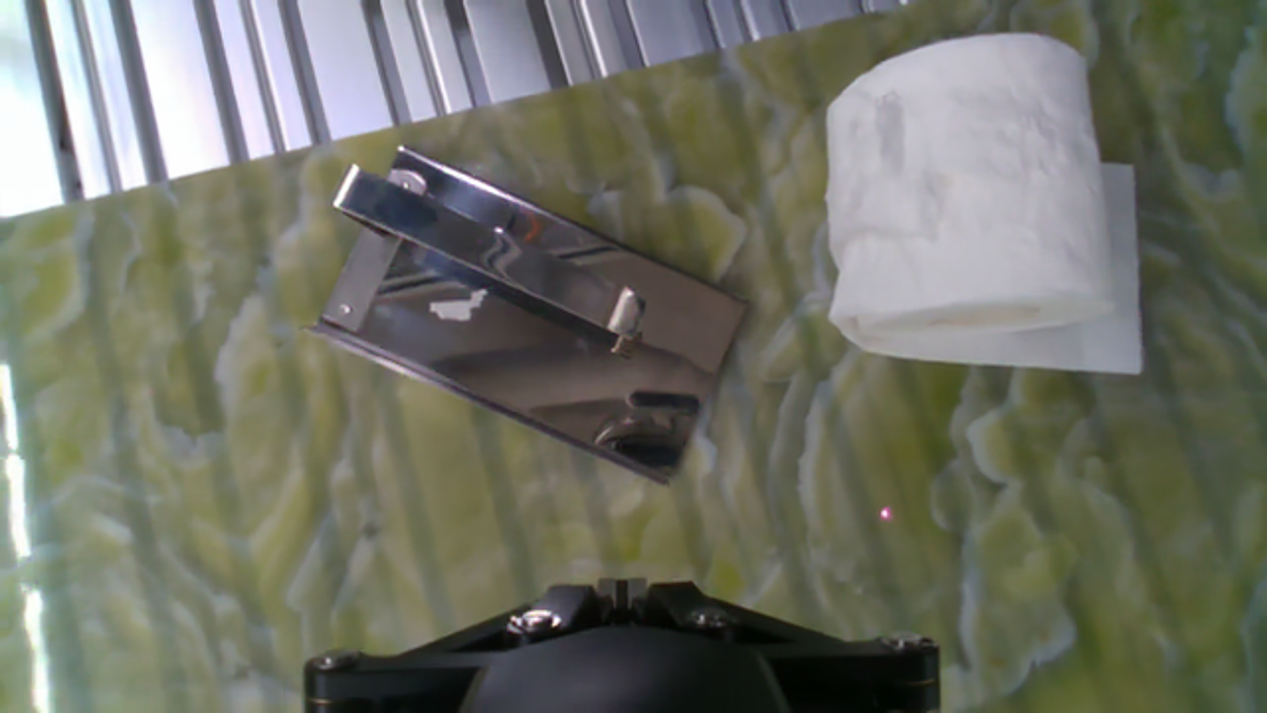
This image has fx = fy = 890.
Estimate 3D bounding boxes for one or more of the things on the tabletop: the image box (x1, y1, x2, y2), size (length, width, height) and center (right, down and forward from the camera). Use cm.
white toilet paper roll: [828, 34, 1142, 372]; [16.1, 11.5, 10.0]; [16.4, -6.1, 38.9] cm
metal toilet paper holder: [311, 149, 746, 483]; [17.9, 9.6, 8.6]; [-4.6, -2.5, 38.4] cm

